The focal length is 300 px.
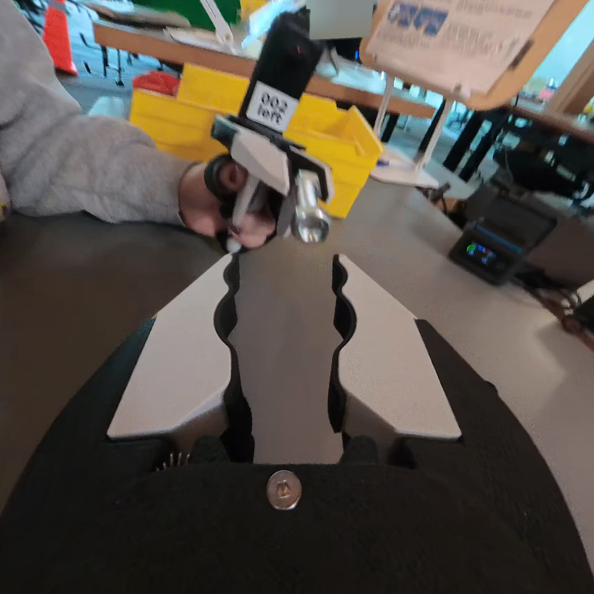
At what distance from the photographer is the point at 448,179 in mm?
680

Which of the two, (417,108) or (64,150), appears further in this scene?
(417,108)

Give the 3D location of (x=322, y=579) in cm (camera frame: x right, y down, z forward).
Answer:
(0.3, 3.8, 4.3)

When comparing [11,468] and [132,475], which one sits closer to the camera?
[132,475]

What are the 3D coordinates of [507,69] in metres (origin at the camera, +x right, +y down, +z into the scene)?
(0.321, -0.350, 0.450)

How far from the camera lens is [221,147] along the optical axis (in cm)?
33.7

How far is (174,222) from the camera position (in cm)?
31.4

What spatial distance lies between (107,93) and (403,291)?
3137 millimetres

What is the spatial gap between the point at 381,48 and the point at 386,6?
0.241ft

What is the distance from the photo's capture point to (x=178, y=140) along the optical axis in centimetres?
32.9

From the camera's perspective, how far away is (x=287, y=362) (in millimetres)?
240

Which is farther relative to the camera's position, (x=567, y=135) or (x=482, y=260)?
(x=567, y=135)

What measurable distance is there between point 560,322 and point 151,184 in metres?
0.490

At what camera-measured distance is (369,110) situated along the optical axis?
70.4 cm

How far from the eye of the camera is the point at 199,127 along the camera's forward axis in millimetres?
320

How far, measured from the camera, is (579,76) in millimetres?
2019

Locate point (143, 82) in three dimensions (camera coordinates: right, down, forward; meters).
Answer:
(-0.701, -0.982, 1.285)

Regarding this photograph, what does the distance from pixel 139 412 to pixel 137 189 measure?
28.1 centimetres

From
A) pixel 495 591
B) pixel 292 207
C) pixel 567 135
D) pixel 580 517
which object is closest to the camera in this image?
pixel 495 591

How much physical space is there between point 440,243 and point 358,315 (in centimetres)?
40.6

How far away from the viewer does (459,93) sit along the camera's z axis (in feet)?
1.567

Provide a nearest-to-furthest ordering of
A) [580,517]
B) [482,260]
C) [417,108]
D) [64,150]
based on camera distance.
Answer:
1. [580,517]
2. [64,150]
3. [482,260]
4. [417,108]

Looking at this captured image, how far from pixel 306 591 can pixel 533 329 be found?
1.338 ft
